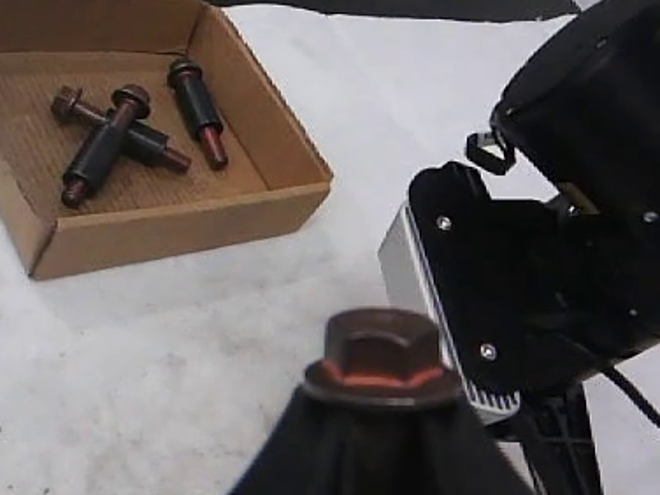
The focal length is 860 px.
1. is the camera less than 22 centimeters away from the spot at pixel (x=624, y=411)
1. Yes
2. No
2.
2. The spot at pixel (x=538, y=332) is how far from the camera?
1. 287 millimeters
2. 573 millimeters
1.
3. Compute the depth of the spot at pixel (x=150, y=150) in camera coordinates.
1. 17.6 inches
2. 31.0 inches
1.
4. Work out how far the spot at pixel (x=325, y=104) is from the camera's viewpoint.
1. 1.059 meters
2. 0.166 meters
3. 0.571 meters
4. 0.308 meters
3.
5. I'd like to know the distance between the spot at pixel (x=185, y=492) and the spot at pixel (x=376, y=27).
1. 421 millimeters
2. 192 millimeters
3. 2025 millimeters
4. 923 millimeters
1.
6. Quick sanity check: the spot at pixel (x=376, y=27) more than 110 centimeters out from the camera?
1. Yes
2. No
2.
